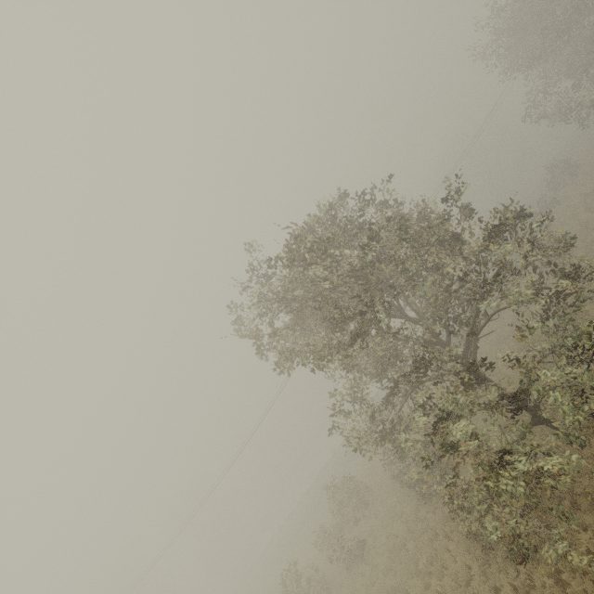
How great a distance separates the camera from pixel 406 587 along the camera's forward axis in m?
13.9

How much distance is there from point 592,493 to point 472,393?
5.07 m

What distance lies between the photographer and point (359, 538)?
20.7 meters

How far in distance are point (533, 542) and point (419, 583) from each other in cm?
770

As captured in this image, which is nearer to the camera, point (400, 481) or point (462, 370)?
point (462, 370)

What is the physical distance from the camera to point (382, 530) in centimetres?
1891

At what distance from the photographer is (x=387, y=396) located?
12.7m

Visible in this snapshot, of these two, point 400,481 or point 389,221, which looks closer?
point 389,221

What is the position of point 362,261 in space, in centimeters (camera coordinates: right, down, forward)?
(201, -110, 913)

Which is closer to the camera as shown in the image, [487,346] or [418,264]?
[418,264]

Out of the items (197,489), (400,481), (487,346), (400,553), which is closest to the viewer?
(400,553)

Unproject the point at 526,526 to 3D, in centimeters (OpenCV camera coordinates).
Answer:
(715, 715, 924)

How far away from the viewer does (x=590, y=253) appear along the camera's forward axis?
1873 cm

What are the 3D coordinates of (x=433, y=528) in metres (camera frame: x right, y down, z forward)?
(7.00, 11.84, 15.19)

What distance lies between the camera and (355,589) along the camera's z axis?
17.9 m

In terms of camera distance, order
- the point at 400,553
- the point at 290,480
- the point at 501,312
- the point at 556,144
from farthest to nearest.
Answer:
the point at 290,480 > the point at 556,144 > the point at 501,312 > the point at 400,553

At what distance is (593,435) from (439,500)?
8678 millimetres

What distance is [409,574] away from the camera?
1429 centimetres
